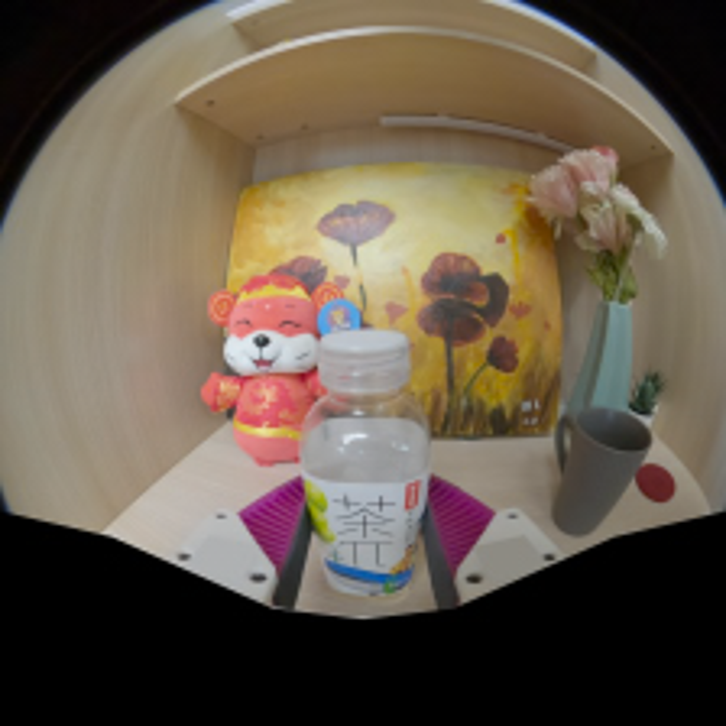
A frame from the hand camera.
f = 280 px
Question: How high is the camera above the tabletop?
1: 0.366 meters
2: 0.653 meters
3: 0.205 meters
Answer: 3: 0.205 meters

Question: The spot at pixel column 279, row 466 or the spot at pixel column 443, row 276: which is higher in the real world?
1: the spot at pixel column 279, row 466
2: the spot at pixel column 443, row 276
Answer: 2: the spot at pixel column 443, row 276

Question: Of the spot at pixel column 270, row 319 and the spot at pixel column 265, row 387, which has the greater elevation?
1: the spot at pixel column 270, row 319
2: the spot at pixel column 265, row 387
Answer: 1: the spot at pixel column 270, row 319

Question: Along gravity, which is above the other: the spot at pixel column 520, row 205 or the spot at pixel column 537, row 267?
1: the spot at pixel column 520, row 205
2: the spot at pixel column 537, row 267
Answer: 1: the spot at pixel column 520, row 205

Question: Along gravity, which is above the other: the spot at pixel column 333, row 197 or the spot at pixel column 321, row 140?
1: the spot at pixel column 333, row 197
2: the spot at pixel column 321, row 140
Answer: 2: the spot at pixel column 321, row 140

